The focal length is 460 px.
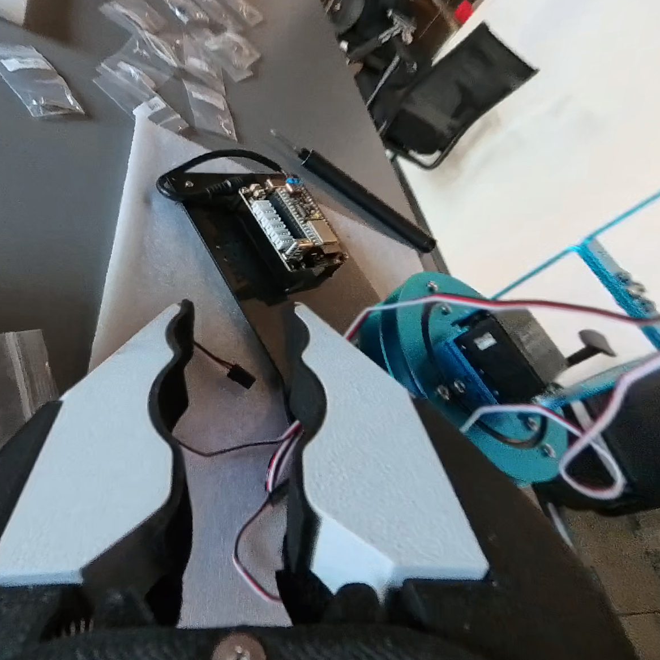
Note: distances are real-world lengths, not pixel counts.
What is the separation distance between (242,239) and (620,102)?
2.735 meters

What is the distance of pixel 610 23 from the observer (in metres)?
2.557

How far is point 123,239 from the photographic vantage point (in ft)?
0.796

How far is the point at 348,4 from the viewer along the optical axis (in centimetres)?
303.3

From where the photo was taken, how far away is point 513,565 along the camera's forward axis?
68 millimetres

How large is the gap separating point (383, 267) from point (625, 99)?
2.597 metres

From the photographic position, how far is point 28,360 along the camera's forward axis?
0.176m

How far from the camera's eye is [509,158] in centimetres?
283.3

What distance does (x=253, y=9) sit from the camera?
553mm

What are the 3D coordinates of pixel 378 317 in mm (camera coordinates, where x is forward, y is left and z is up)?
(249, -22, 6)

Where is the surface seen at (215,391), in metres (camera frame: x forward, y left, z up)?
(0.231, 0.061, -0.033)

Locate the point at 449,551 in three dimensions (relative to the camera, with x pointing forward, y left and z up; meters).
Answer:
(0.069, -0.016, -0.032)

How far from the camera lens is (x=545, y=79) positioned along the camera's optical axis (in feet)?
9.021

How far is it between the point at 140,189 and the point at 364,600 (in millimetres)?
276

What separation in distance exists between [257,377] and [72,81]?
0.244 meters

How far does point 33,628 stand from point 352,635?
3.9cm

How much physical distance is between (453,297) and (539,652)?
0.192 m

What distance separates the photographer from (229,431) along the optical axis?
22.4 centimetres
